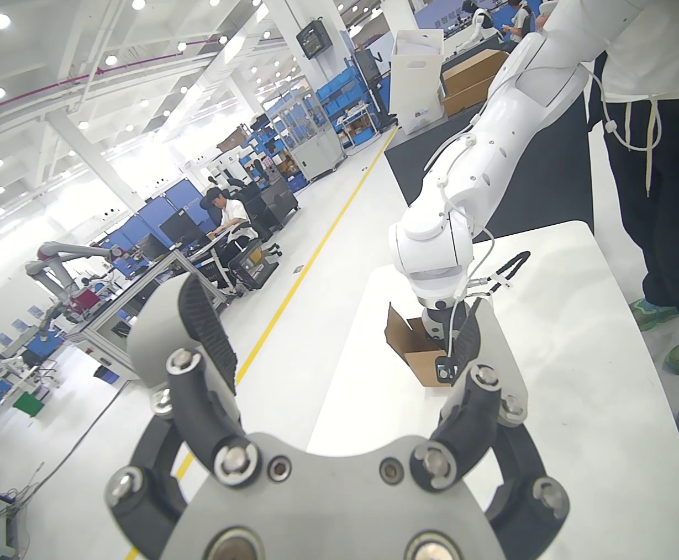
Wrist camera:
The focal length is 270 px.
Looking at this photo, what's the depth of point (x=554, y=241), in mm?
around 621 mm
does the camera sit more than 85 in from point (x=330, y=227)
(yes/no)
yes
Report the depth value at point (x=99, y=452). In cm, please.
around 229.8 cm
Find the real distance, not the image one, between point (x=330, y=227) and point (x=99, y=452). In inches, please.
around 136.7 in
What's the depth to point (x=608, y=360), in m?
around 0.388 m
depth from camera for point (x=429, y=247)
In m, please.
around 0.327 m
